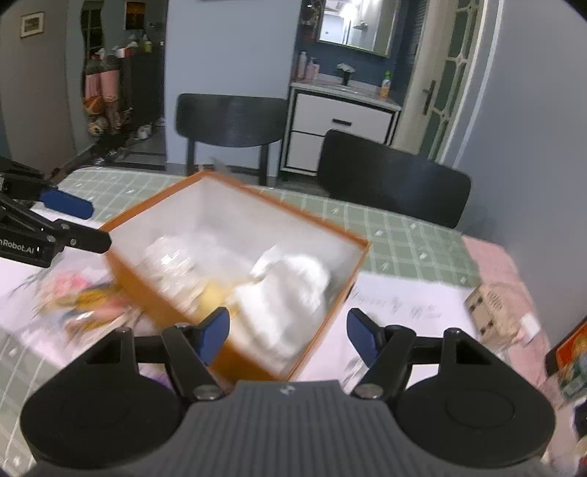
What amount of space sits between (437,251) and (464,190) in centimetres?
22.1

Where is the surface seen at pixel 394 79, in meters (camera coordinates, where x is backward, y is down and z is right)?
(-1.788, -1.336, 0.838)

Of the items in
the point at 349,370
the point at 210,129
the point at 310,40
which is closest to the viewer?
the point at 349,370

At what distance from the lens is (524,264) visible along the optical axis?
20.71 inches

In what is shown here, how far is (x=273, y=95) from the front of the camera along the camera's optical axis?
5.435 feet

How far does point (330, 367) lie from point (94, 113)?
3018 millimetres

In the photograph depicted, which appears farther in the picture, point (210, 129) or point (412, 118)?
point (412, 118)

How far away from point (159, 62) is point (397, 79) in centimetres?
267.3

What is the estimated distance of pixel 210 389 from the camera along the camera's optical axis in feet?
0.186

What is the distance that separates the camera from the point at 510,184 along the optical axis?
0.614 metres

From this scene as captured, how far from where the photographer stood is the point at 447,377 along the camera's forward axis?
5.6 centimetres

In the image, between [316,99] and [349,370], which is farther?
[316,99]

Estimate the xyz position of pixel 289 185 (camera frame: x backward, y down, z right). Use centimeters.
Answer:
(-213.5, -48.4, -0.4)

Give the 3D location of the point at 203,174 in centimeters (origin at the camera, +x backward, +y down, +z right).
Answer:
(-43.9, -12.2, -14.7)

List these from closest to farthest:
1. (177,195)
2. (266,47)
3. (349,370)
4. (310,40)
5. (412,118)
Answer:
(349,370)
(177,195)
(266,47)
(412,118)
(310,40)

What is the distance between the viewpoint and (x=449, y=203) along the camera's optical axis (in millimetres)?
637

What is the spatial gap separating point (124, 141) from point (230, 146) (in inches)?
87.70

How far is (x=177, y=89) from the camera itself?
5.438 feet

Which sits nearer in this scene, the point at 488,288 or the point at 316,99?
the point at 488,288

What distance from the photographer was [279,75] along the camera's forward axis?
1559mm

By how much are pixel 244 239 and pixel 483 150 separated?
0.893 metres

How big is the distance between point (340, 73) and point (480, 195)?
1739 millimetres

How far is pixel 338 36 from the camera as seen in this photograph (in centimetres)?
171.1
